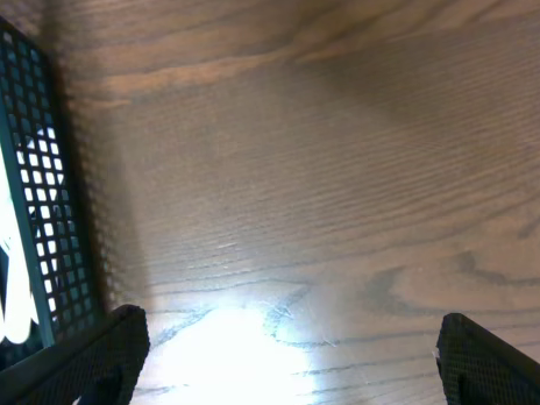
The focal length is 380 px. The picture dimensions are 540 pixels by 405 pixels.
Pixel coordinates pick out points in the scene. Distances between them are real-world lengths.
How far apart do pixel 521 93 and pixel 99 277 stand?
37.7 centimetres

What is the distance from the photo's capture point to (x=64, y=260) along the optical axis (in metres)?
0.28

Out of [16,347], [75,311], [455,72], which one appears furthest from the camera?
[16,347]

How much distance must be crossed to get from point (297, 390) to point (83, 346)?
275 millimetres

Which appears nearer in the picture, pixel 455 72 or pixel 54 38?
pixel 455 72

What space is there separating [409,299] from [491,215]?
3.75 inches

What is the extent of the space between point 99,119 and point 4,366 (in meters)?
0.22

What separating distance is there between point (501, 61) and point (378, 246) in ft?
0.59

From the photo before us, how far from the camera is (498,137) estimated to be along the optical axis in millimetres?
294

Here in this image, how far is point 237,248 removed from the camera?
31.1 cm

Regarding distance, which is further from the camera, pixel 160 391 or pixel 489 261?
pixel 160 391

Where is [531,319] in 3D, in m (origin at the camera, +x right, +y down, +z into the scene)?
(0.213, 0.095, 0.294)

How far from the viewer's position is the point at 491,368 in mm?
70

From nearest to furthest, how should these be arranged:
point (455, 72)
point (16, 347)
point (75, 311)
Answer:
point (75, 311) < point (455, 72) < point (16, 347)

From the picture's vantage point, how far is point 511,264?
295 mm

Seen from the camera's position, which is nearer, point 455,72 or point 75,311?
point 75,311

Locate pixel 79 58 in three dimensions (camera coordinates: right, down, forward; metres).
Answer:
(-0.156, -0.119, 0.318)

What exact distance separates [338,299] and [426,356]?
8.6 cm

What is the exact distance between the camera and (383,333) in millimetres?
304

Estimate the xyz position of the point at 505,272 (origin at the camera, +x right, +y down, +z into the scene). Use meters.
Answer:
(0.192, 0.057, 0.295)

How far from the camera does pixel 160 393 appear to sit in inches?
12.57

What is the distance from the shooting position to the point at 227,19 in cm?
30.8

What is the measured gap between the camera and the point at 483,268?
0.30 metres
